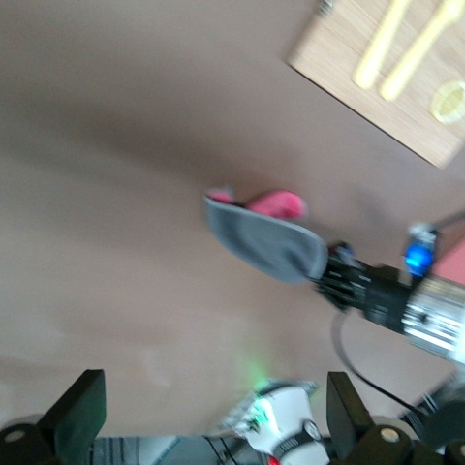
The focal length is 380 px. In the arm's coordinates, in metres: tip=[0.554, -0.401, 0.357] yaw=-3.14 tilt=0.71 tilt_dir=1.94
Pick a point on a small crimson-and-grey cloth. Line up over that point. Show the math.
Small crimson-and-grey cloth: pixel (299, 257)
Going straight down, the gripper lands at: (133, 84)
Error right in the image ≈ 0.169 m
Error up in the image ≈ -0.215 m
Image right, in the arm's axes = (cos(yaw), sin(yaw)) = (cos(-3.14), sin(-3.14)) = (-1.000, -0.002)
Image up, in the arm's axes = (-sin(yaw), cos(yaw)) = (0.002, -1.000)
Move = error right × image right + error up × image up = 0.169 × (-1.000, -0.002) + (-0.215) × (0.002, -1.000) = (-0.169, 0.215) m
Target = tip + move = (0.554, -0.401) + (-0.169, 0.215) = (0.385, -0.186) m
Distance to move = √((-0.169)² + 0.215²) = 0.273 m
Already lined up (within 0.02 m)? 0.273 ≥ 0.02, so no
